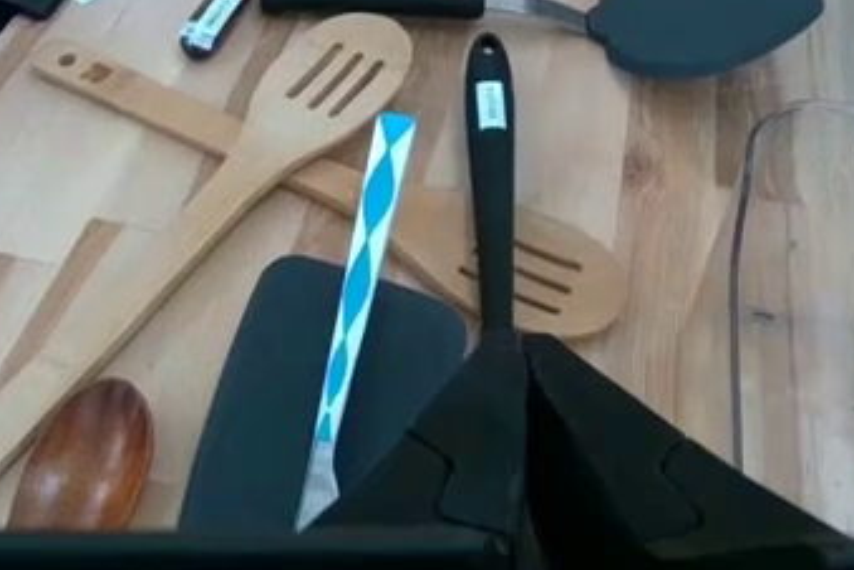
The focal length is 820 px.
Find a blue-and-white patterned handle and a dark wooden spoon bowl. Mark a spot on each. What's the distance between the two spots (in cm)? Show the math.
Blue-and-white patterned handle: pixel (396, 124), depth ≈ 30.2 cm
Dark wooden spoon bowl: pixel (86, 462), depth ≈ 27.2 cm
Gap in the image plane ≈ 15.4 cm
Depth gap = 30.2 − 27.2 = 3.0 cm
Total distance = √(gap in the image plane² + depth gap²) = √(15.4² + 3.0²) = 15.7 cm
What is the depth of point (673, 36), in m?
0.405
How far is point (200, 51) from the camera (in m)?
0.407
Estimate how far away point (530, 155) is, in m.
0.387
